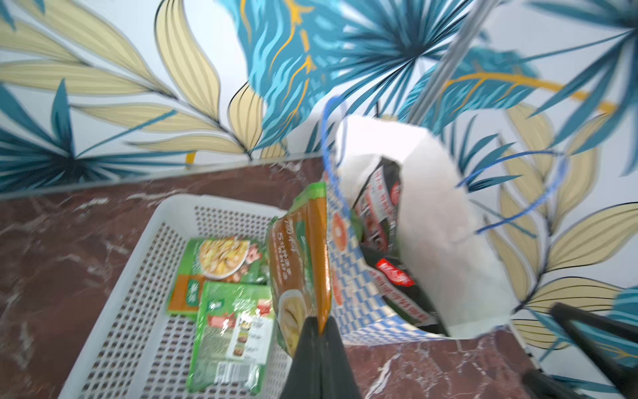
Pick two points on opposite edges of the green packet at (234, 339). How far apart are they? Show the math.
Physical size ~ 12.6 cm
Edge pixels: (195, 333), (269, 345)
Size in pixels = sqrt((269 - 195)**2 + (345 - 333)**2) = 75 px
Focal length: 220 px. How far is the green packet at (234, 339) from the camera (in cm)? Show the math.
Distance = focal length * physical size / size in pixels = 220 * 12.6 / 75 = 37.0 cm
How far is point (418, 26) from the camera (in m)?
0.52
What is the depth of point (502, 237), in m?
0.58
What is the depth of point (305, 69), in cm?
50.0
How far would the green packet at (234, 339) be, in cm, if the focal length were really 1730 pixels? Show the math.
Distance = focal length * physical size / size in pixels = 1730 * 12.6 / 75 = 290.6 cm
